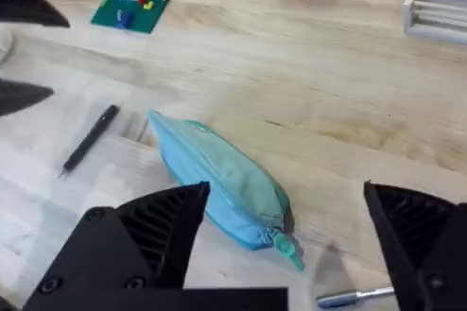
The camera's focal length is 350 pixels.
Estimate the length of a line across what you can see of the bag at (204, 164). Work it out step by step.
Actual size ≈ 24.5 cm
Edge pixels: (149, 113), (296, 249)
Size in the image = √((296 − 149)² + (249 − 113)²) = 200 px
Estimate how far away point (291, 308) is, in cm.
39.3
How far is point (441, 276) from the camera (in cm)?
10.8
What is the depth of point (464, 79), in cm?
43.3
